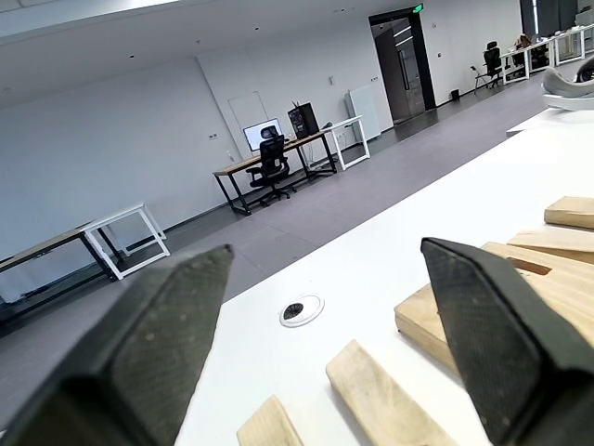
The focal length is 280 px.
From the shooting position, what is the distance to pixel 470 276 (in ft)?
0.227

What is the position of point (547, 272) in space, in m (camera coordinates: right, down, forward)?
(0.204, 0.030, 0.239)

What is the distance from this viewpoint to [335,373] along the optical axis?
0.246 metres

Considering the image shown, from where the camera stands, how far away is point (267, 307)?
40.0 centimetres

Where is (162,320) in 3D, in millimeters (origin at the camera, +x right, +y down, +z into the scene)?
(-31, 18, 61)

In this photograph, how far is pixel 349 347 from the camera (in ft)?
0.886

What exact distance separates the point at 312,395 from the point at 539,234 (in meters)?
0.300

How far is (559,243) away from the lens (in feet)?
0.954

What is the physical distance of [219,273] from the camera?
0.295 ft

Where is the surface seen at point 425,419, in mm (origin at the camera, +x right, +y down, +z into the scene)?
(79, 123, 190)

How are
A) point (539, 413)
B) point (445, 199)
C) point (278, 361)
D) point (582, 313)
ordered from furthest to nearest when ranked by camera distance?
1. point (445, 199)
2. point (278, 361)
3. point (582, 313)
4. point (539, 413)

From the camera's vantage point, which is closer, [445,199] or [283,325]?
[283,325]

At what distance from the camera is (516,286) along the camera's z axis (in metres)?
0.061

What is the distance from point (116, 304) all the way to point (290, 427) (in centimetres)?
19.6

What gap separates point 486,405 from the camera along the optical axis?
0.065 meters

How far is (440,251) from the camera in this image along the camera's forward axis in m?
0.083

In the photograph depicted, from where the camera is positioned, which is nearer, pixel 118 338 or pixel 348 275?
pixel 118 338

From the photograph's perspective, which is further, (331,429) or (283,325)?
(283,325)

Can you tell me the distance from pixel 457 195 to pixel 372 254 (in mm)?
219

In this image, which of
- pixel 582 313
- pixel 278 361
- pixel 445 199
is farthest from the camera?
pixel 445 199

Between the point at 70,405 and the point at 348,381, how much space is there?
0.731ft

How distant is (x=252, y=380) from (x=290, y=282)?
169 millimetres

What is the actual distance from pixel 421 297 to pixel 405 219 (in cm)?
25.7
